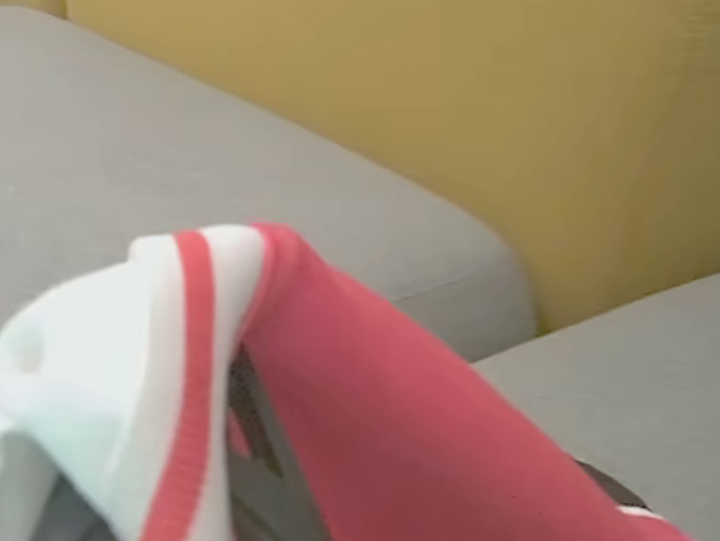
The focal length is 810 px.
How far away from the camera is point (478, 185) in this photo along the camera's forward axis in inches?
30.59

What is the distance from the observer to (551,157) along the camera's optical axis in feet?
2.366

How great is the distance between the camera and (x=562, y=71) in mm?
701

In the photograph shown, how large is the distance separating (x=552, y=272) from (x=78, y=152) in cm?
42.9

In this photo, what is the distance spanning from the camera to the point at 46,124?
2.453 ft

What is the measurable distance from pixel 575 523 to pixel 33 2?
154.8cm

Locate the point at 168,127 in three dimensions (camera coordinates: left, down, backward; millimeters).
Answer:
(186, -141, -777)

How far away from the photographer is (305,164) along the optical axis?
755 mm

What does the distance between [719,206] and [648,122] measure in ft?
0.369

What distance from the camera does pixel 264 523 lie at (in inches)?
2.88

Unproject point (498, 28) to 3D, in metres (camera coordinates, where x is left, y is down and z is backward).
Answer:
(-0.114, -0.206, -0.734)

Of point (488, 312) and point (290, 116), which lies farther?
point (290, 116)

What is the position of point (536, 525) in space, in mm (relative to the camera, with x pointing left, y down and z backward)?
(-26, 39, -129)

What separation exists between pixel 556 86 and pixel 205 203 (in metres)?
0.302

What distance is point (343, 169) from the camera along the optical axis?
76.2 centimetres

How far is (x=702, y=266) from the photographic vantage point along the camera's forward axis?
76.4 centimetres

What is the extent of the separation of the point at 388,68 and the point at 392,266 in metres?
0.288

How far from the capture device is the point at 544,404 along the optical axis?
0.441 metres

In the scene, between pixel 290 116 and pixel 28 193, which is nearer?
pixel 28 193

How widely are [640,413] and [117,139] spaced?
19.83 inches
